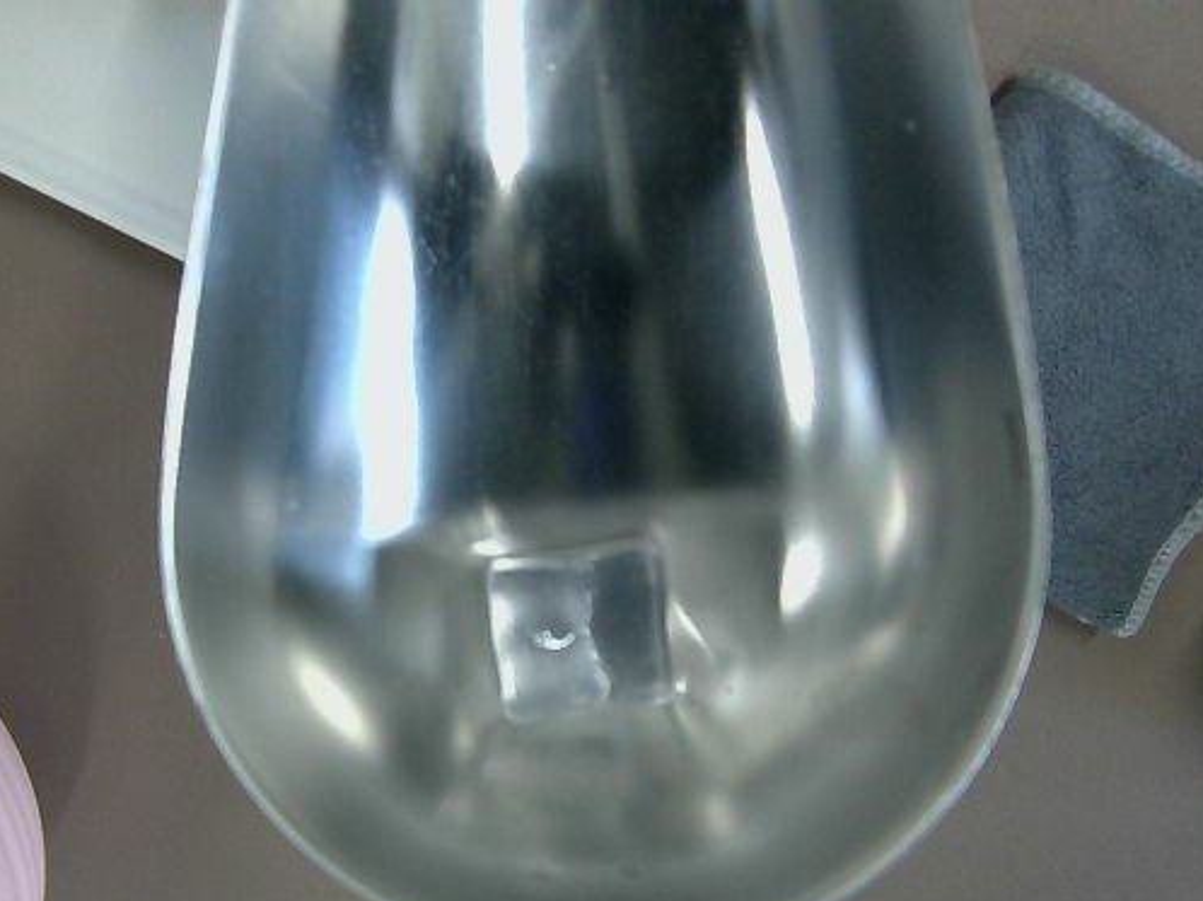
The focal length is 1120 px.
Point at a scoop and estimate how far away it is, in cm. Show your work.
Position in the image: (595, 312)
Edge pixels: (165, 579), (1044, 579)
Apparent size = 1044 − 165 = 879 px
Physical size ≈ 11.8 cm
Depth = focal length × physical size ÷ apparent size = 1120 × 11.8 ÷ 879 = 15.0 cm
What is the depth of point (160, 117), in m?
0.323
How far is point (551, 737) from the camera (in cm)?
14.9
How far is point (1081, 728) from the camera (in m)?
0.360
